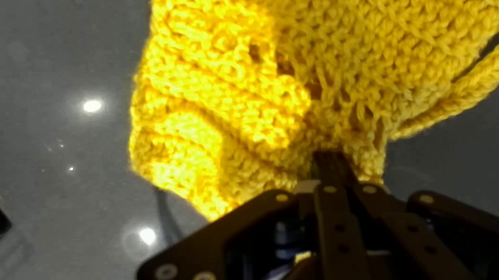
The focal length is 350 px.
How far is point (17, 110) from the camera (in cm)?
23.8
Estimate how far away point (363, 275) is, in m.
0.077
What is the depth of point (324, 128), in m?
0.157
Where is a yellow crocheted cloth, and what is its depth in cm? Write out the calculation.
Location: (303, 61)
Edges: (134, 95), (486, 95)
Apparent span = 486 - 134 = 352 px
Real span: about 17.0 cm
Depth = focal length * real span / apparent span = 350 * 17.0 / 352 = 16.9 cm
